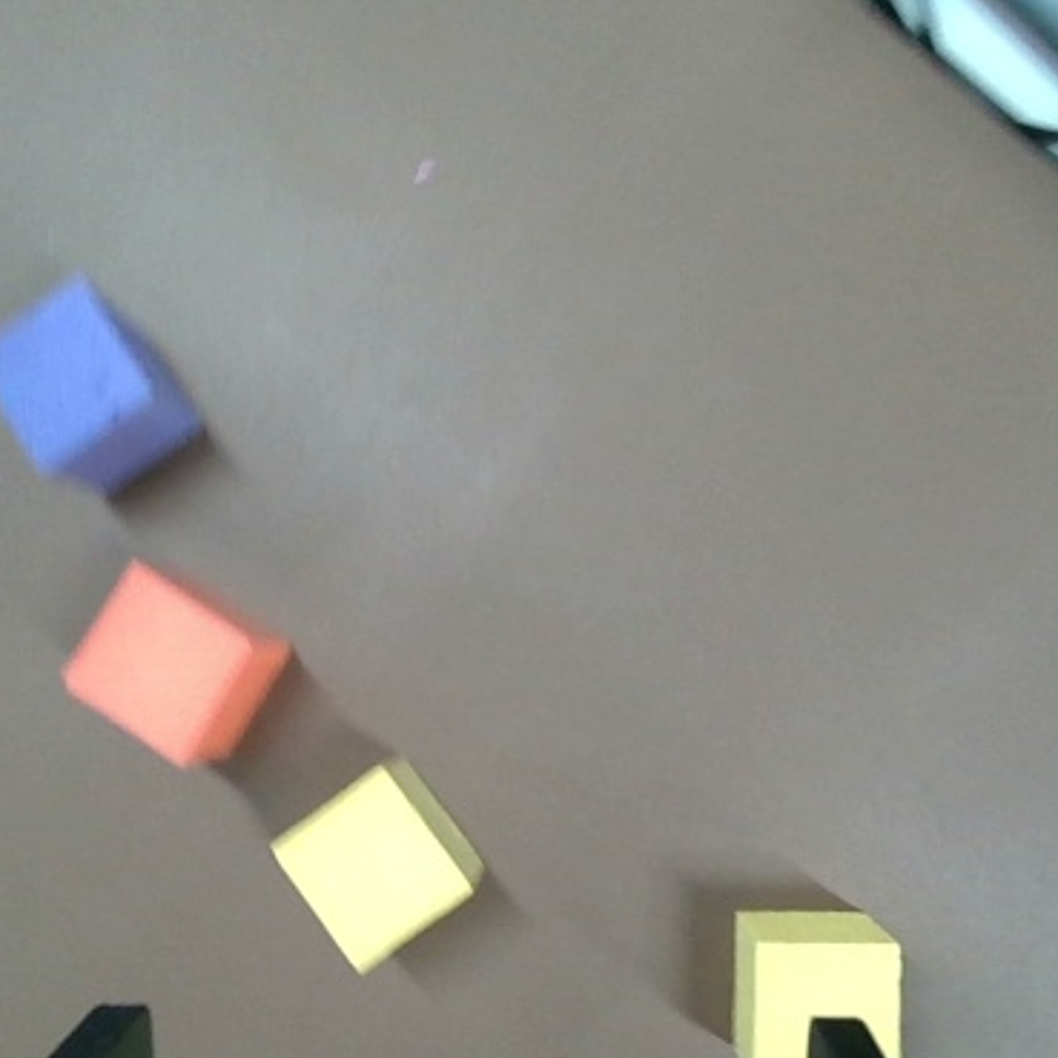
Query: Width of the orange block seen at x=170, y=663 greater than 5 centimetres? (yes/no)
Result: Yes.
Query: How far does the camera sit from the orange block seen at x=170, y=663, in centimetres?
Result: I'd estimate 46.3 centimetres.
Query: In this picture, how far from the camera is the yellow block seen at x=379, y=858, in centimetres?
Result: Looks like 45.9 centimetres.
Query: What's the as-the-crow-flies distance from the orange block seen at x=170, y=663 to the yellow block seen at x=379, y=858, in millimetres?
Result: The distance is about 119 millimetres.
